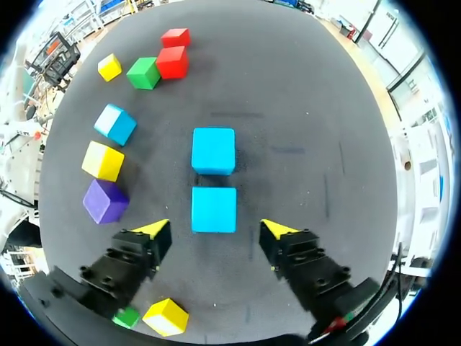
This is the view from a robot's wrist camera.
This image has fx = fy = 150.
What does the blue cube seen at column 213, row 203 measure across?
Answer:
Looks like 3.0 centimetres.
Which lies at the greater depth: the green cube seen at column 142, row 75 or the yellow cube seen at column 103, row 161?
Answer:
The green cube lies farther out.
